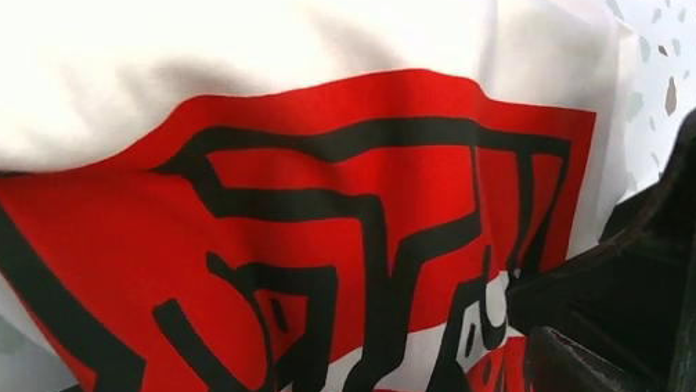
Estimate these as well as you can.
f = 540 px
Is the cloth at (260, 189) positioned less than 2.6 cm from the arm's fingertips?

no

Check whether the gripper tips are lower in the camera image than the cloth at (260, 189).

yes

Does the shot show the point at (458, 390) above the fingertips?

no

